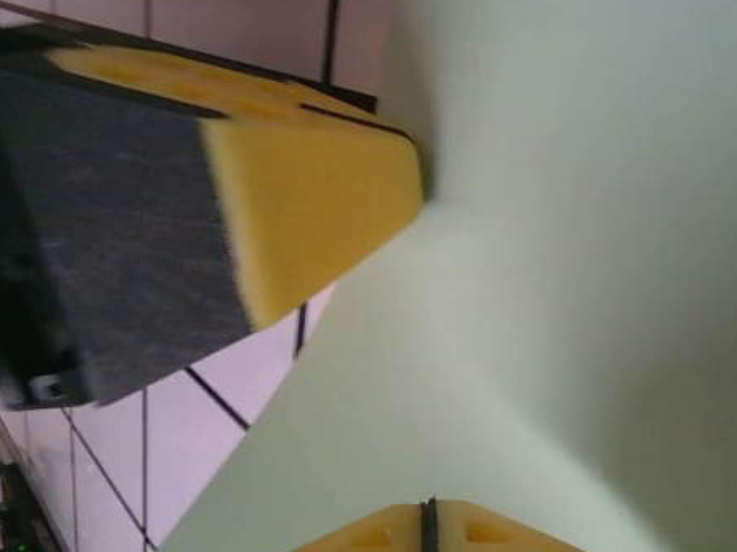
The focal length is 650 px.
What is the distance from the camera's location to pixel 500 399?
4.62 inches

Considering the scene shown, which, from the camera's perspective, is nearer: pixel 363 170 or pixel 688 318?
pixel 688 318

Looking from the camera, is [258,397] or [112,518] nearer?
[258,397]

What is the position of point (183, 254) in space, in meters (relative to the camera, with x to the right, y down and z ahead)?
(-0.029, -0.003, 0.106)

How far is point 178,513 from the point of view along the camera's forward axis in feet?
0.824

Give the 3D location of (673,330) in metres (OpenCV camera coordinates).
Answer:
(0.044, 0.008, 0.090)

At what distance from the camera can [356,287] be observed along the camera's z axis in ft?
0.483

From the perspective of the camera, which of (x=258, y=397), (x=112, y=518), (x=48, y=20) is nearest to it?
(x=258, y=397)

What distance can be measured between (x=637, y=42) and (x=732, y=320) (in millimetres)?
41

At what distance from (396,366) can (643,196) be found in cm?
6.6

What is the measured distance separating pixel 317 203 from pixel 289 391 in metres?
0.080

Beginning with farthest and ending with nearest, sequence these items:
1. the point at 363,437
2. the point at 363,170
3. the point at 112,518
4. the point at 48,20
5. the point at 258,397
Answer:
the point at 112,518 → the point at 48,20 → the point at 258,397 → the point at 363,437 → the point at 363,170

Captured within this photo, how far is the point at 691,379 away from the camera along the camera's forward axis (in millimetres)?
89

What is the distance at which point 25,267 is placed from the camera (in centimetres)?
11.5

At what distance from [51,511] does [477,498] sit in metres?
0.392

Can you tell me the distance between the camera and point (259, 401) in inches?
7.44

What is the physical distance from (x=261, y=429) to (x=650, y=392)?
0.123 meters

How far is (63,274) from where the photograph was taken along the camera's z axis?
4.30 inches

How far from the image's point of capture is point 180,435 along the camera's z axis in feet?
0.783

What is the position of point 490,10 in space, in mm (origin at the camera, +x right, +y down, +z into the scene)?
(21, -44, 109)

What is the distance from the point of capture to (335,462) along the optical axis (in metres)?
0.162

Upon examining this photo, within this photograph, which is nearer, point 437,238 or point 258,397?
point 437,238

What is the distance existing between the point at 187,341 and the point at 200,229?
0.020m
